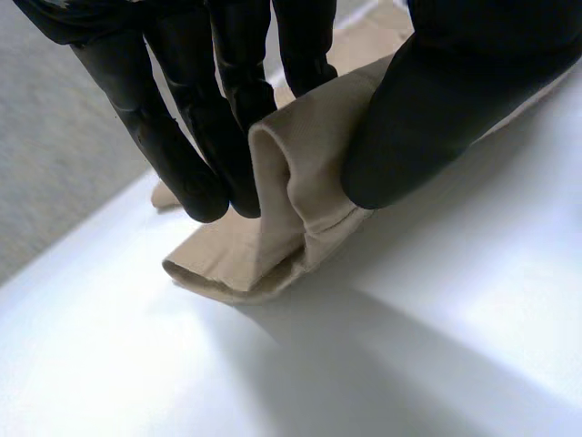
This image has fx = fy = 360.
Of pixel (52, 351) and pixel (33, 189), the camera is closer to pixel (52, 351).
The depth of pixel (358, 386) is 20.4 cm.
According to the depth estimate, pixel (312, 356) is 22.8 cm from the camera.
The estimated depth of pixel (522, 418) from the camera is 16.6 cm.
